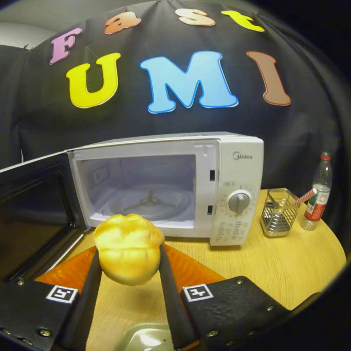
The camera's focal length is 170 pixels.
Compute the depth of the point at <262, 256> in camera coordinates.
Roughly 28.3 cm.
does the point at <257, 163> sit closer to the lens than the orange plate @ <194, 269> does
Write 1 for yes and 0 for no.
0
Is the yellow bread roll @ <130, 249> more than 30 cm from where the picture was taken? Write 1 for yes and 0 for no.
0
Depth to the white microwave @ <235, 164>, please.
Roughly 26.4 cm.
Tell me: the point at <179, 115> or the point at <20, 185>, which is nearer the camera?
The point at <20, 185>.
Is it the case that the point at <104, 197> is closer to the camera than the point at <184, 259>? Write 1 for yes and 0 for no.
0
